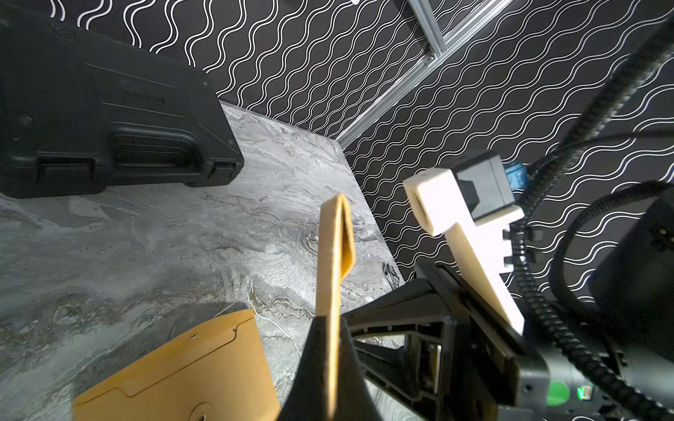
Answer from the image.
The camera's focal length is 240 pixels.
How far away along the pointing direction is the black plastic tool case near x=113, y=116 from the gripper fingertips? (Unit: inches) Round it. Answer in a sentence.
The black plastic tool case near x=113, y=116 lies ahead of the gripper tips, along the gripper axis, by 8 in.
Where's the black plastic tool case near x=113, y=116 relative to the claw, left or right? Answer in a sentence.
The black plastic tool case near x=113, y=116 is positioned to the gripper's left.
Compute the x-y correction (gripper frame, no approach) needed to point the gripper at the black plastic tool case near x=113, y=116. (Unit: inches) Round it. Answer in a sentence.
Aligning the claw with the black plastic tool case near x=113, y=116 in the gripper's own frame takes 9 in left and 2 in up.
